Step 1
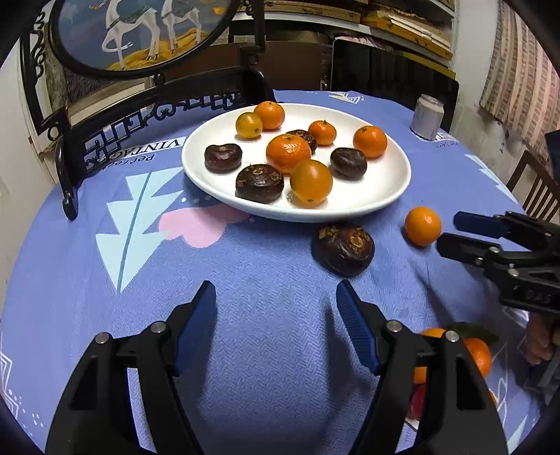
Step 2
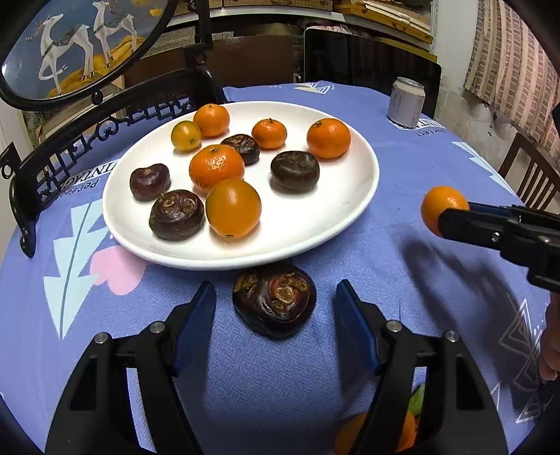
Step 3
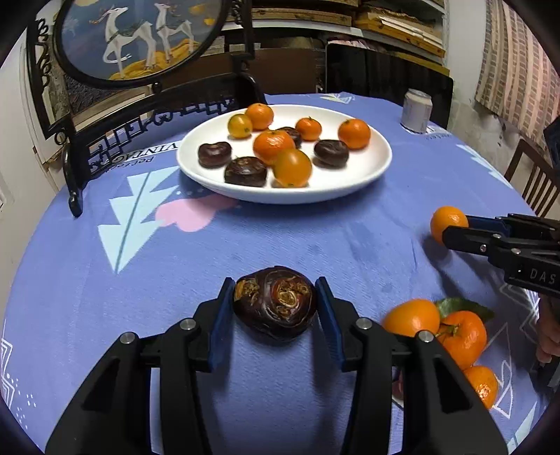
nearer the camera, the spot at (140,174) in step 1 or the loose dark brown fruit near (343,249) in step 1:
the loose dark brown fruit near (343,249) in step 1
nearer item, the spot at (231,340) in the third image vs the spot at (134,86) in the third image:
the spot at (231,340) in the third image
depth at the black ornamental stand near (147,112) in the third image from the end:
25.7 cm
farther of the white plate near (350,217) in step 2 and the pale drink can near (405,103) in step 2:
the pale drink can
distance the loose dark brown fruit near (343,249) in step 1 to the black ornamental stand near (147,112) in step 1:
33.9 cm
